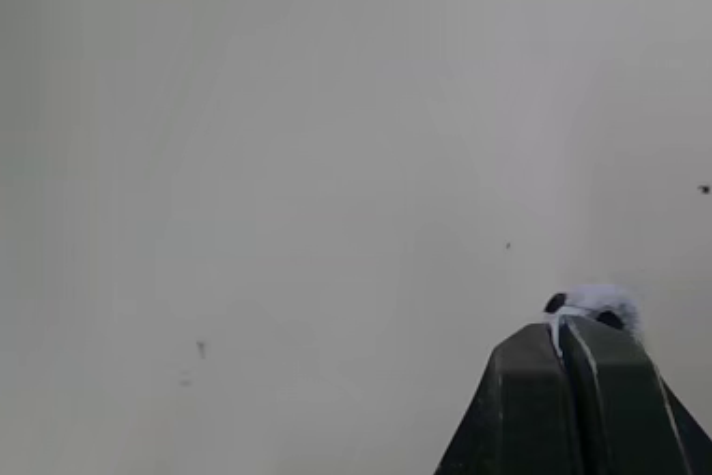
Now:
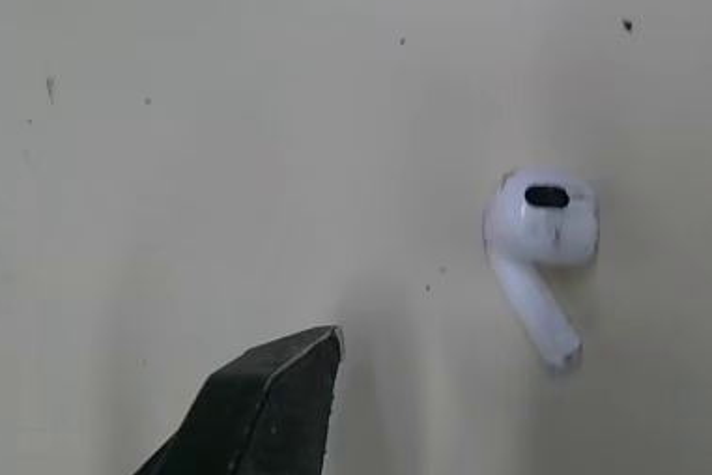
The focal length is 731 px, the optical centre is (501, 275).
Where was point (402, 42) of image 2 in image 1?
[503, 246]
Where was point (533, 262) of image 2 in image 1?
moved
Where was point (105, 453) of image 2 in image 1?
out of view
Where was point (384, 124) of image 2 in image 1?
[501, 321]
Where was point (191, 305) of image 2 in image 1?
out of view
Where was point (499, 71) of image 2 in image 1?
[594, 254]
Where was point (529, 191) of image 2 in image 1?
moved
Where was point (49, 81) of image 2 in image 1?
[200, 342]
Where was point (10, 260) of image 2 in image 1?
out of view
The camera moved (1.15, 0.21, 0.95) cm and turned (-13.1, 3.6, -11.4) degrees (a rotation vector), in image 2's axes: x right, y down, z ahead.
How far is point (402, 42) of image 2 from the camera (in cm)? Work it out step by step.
In image 1: (503, 246)
Lens distortion: small
Without the rotation = (503, 246) rotated by (13.1, -3.6, 11.4) degrees = (479, 71)
Parallax in x = 479 − 402 = 77 px
Pixels from centre = 479 − 501 = -22 px
Depth = (focal length × move right − pixels from centre × move ahead) / parallax = (731 × 1.15 − (-22) × 0.95) / 77 = (840.65 − (-20.9)) / 77 = 861.55 / 77 = 11.2 cm
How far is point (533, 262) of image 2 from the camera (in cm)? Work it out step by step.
In image 1: it moved, so can't triangulate
Depth ≈ 11.3 cm
